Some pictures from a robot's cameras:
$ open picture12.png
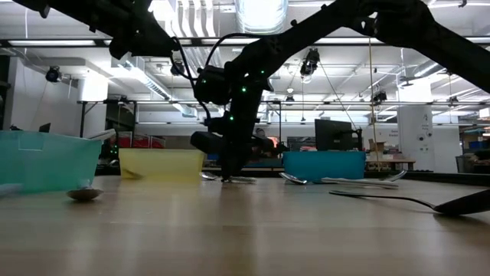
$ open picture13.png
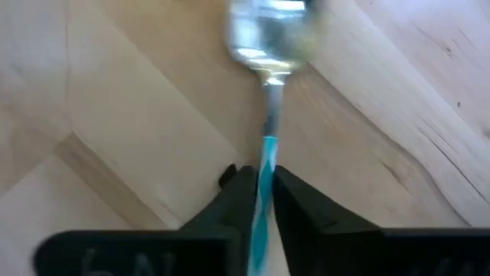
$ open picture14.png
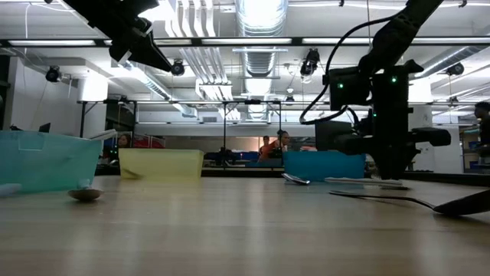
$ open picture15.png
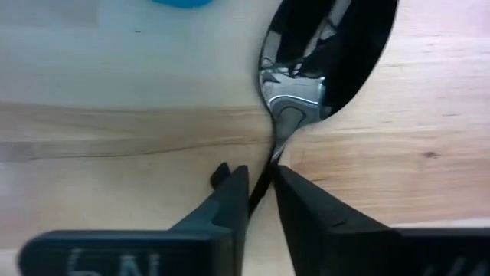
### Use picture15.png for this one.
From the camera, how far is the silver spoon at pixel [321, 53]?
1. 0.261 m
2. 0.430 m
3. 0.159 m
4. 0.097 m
4.

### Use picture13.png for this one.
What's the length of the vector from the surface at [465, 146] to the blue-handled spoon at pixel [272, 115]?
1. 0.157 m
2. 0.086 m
2.

